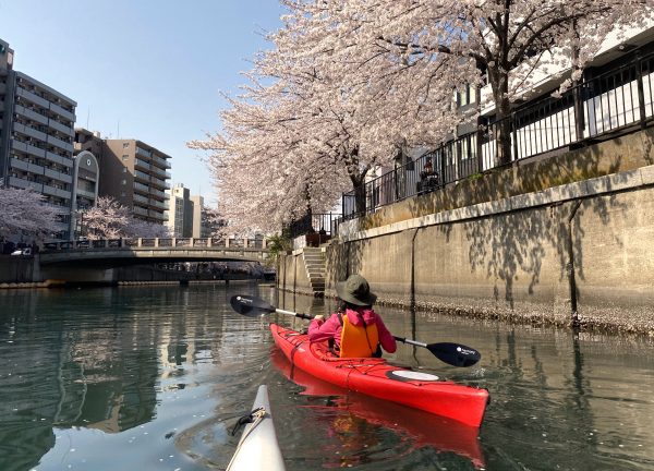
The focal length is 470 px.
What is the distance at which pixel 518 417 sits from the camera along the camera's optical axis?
3848 millimetres

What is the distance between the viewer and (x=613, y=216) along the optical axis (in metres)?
7.64

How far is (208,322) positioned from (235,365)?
6338 millimetres

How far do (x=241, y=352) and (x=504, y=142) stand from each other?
7.40 m

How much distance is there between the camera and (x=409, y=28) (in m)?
9.71

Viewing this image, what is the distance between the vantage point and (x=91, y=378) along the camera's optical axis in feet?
18.2

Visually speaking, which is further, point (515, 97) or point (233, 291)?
point (233, 291)

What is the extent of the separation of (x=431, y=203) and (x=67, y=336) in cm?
918

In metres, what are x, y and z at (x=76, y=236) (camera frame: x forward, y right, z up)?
(61.69, -32.72, -0.07)

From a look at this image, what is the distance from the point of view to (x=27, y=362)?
661cm

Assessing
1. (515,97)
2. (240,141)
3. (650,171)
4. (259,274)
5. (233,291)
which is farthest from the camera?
(259,274)

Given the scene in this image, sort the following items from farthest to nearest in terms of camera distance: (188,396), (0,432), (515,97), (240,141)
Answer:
(240,141), (515,97), (188,396), (0,432)

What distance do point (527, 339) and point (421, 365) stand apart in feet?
8.21

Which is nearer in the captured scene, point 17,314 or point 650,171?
point 650,171

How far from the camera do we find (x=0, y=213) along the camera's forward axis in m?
34.6

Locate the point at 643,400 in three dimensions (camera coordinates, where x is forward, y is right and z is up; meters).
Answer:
(4.18, 2.80, -1.46)

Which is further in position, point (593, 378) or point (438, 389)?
point (593, 378)

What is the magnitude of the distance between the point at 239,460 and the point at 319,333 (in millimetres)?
3341

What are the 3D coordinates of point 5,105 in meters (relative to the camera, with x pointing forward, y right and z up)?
(53.72, -36.56, 14.83)

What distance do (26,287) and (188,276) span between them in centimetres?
2821

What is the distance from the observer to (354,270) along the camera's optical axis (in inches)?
709

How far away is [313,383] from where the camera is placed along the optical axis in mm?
5188

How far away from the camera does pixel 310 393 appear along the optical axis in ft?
15.8
